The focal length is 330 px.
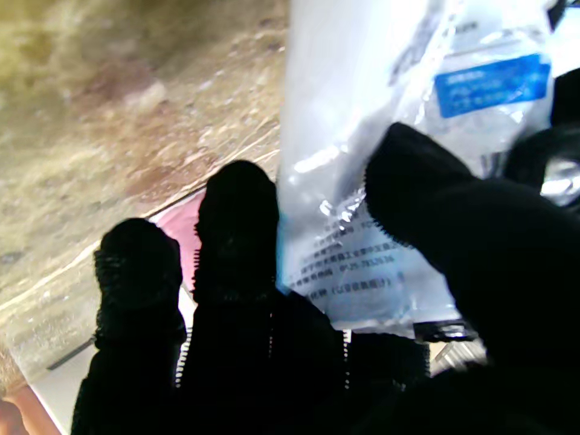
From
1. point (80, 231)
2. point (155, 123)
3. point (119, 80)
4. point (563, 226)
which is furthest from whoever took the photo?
point (80, 231)

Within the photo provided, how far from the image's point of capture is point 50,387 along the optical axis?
1.793 ft

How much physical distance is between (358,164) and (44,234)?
119 mm

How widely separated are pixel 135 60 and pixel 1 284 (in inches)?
4.89

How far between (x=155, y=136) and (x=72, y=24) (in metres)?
0.053

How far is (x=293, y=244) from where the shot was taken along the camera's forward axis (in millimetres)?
94

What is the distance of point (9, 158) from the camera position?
0.083 metres

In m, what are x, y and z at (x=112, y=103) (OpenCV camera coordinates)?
(-0.046, -0.030, 0.088)

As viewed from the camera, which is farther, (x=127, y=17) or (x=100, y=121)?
(x=100, y=121)

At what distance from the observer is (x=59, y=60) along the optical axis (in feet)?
0.222

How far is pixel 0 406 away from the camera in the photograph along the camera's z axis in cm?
51.3

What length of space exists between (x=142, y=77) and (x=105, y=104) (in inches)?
0.48

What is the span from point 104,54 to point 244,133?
0.089 metres

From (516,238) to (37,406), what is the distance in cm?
71.3

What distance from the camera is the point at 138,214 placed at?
0.551 ft

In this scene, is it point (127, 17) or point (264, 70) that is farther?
point (264, 70)

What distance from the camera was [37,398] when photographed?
537 mm

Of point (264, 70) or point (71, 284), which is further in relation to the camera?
point (71, 284)

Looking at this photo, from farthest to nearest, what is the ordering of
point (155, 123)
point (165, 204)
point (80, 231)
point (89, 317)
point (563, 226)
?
point (89, 317) > point (165, 204) > point (80, 231) > point (155, 123) > point (563, 226)

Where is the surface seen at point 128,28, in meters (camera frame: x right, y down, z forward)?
(-0.034, -0.040, 0.071)

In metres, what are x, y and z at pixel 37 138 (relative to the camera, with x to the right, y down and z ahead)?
(-0.062, -0.020, 0.083)

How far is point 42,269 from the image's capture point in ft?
0.508

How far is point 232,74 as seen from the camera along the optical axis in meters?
0.110
